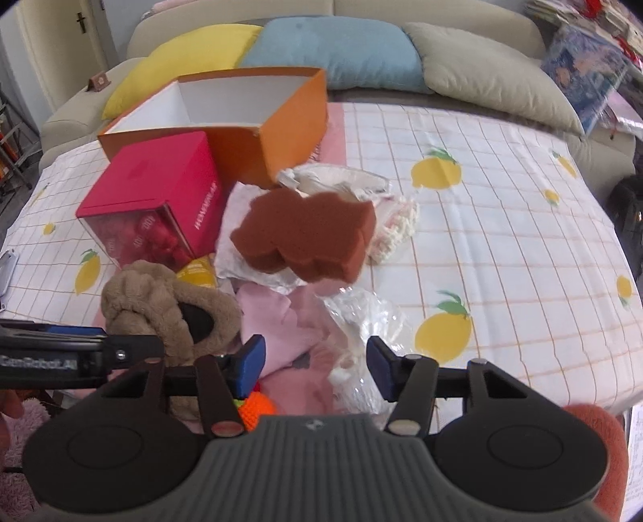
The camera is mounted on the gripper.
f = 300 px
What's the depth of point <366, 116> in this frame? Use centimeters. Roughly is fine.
It's 48 cm away.
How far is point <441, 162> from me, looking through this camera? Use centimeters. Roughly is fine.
It's 40 cm away.
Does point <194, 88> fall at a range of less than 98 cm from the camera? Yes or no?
yes
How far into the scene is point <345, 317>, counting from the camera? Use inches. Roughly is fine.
Maybe 8 in.
